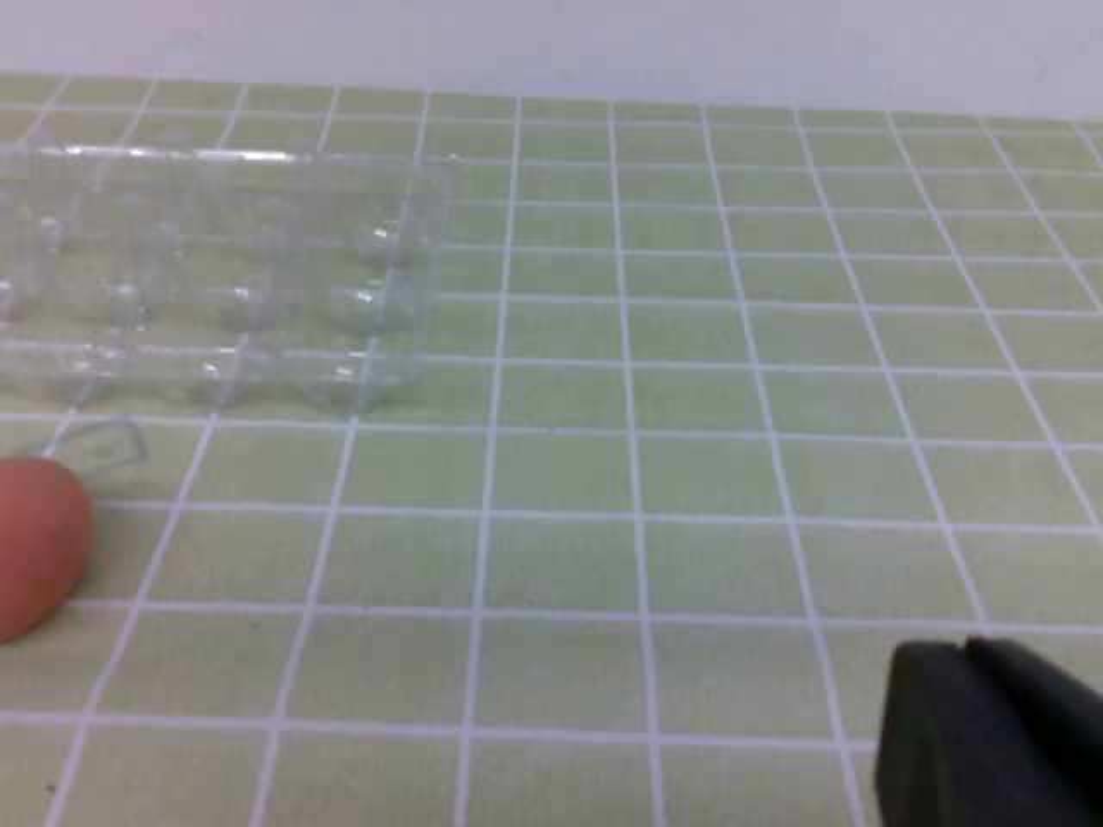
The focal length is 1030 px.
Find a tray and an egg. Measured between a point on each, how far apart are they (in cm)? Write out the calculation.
Tray: at (209, 278), depth ≈ 40.0 cm
Egg: at (35, 543), depth ≈ 26.5 cm
Gap in the image plane ≈ 8.7 cm
Depth gap = 40.0 − 26.5 = 13.5 cm
Total distance = √(gap in the image plane² + depth gap²) = √(8.7² + 13.5²) = 16.1 cm
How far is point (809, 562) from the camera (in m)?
0.309
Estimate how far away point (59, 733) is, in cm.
26.1
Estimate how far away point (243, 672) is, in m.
0.275
